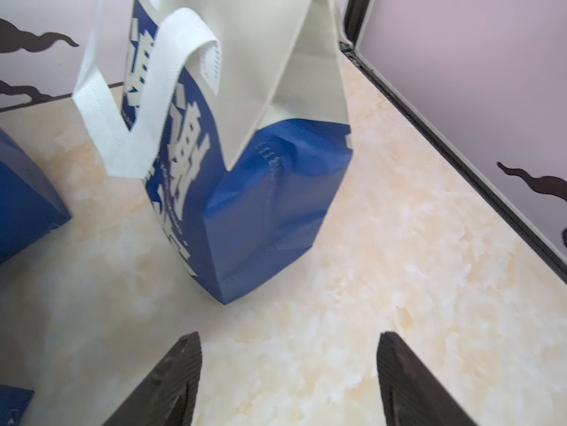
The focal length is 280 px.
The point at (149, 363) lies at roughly 26 centimeters from the camera.
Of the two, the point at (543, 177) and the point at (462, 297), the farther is the point at (543, 177).
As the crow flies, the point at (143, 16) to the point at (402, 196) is 34 centimeters.
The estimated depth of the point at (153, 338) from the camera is 27 centimeters.
